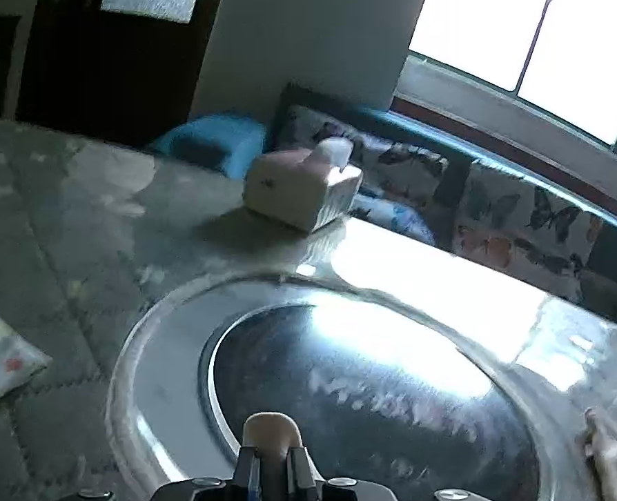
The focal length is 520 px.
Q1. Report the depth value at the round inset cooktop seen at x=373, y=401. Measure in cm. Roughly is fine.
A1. It's roughly 29 centimeters from the lens.

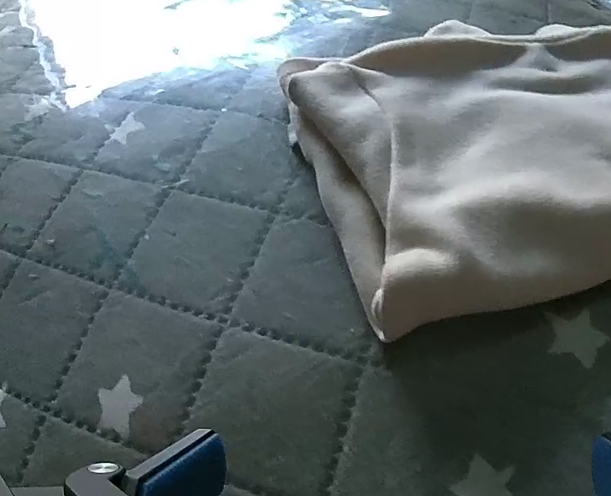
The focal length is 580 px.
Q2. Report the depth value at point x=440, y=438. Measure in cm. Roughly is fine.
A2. It's roughly 17 centimeters from the lens.

